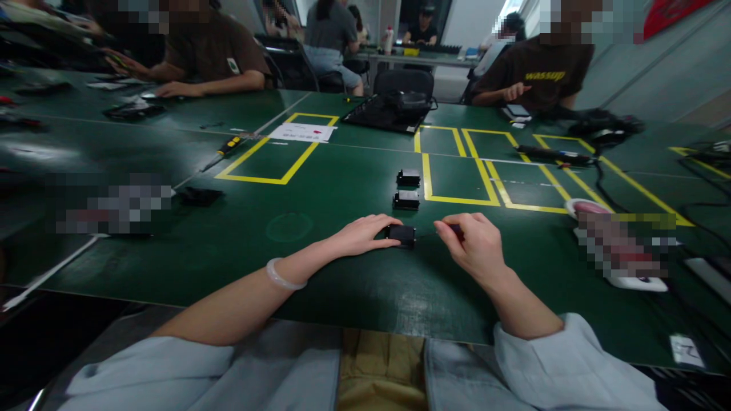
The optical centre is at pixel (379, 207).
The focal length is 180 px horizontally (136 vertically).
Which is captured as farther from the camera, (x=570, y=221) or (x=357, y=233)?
(x=570, y=221)

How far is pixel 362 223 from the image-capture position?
321 millimetres

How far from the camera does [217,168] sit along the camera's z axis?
50.5 cm

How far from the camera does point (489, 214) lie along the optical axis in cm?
43.2

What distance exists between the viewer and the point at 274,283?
24.3 centimetres

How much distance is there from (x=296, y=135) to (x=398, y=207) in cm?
54.6

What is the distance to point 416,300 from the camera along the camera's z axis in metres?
0.28

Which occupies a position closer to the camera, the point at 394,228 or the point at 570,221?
the point at 394,228

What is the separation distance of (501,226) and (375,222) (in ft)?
0.96

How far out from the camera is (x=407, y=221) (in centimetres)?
40.5

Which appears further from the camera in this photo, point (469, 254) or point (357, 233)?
point (357, 233)

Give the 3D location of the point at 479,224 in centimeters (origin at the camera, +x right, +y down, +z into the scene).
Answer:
(11.4, 2.6, 20.6)

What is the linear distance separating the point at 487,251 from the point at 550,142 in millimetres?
1050

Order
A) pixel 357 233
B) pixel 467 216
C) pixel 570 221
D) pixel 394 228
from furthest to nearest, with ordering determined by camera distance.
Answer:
pixel 570 221
pixel 394 228
pixel 357 233
pixel 467 216

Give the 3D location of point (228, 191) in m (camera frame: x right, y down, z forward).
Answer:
(-0.368, -0.053, 0.443)

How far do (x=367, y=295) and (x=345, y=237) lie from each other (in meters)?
0.13

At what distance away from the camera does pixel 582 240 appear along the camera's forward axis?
360mm

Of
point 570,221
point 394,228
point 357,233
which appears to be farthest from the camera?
point 570,221

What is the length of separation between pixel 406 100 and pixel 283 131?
54.5 centimetres

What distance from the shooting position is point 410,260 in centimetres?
33.5

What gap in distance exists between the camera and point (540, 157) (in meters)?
0.66

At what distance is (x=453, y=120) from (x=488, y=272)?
1107mm

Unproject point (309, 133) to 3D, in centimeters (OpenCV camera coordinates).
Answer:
(-26.2, -37.3, 68.0)
